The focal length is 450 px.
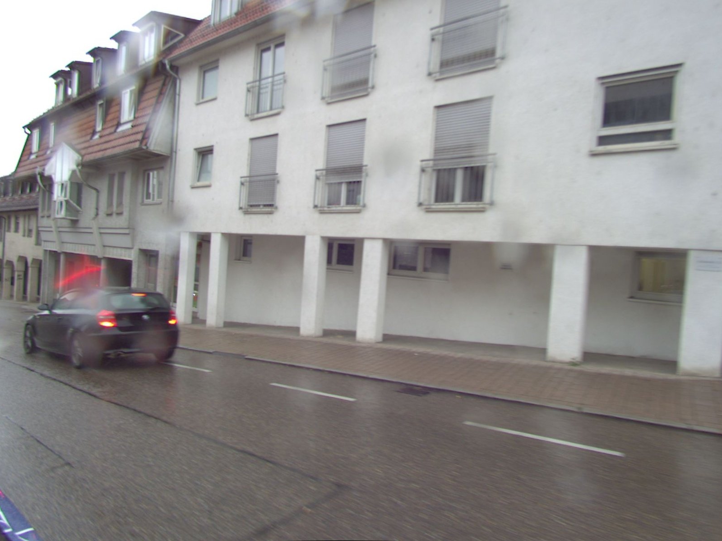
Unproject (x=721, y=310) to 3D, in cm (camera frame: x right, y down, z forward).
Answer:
(526, 57, 678)

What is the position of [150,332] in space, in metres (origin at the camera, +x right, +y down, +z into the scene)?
(-3.34, 0.95, 7.00)

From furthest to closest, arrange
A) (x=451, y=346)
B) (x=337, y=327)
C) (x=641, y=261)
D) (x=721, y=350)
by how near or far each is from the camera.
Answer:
(x=337, y=327), (x=451, y=346), (x=641, y=261), (x=721, y=350)

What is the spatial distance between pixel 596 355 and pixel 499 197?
3578 millimetres

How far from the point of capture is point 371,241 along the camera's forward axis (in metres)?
12.5

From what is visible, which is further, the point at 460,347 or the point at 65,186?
the point at 65,186

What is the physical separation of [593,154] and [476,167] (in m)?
2.08

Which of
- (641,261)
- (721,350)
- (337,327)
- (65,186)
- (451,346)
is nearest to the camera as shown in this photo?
(721,350)

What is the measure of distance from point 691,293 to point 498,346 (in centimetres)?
365

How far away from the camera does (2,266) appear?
34542 mm

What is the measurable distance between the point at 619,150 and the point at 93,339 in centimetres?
888

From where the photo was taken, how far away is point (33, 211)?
28028 mm

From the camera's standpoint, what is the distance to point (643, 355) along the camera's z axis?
8680 mm

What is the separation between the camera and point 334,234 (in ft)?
37.1

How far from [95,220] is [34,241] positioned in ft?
46.9

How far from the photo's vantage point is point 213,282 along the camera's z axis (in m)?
14.4

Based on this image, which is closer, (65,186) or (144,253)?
(144,253)

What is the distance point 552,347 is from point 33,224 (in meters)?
34.0

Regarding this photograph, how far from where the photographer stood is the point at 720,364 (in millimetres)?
6792

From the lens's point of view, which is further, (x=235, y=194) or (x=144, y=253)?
(x=144, y=253)

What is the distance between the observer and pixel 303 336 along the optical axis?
11.9 m

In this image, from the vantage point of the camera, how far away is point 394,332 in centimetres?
1202

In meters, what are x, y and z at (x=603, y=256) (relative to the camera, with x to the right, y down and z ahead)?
(4.72, -0.27, 8.98)
